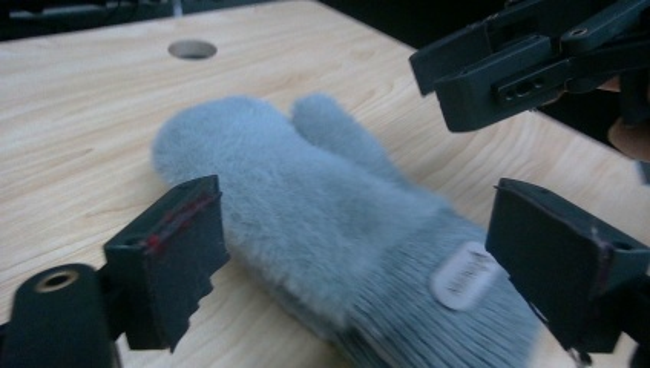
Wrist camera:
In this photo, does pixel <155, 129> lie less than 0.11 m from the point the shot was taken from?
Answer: No
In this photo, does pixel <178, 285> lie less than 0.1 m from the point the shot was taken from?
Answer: Yes
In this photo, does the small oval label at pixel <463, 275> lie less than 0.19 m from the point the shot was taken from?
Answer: Yes
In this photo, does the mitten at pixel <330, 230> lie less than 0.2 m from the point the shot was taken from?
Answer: Yes
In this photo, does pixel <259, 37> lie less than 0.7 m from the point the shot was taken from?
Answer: Yes
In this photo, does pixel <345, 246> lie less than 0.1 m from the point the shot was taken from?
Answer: No
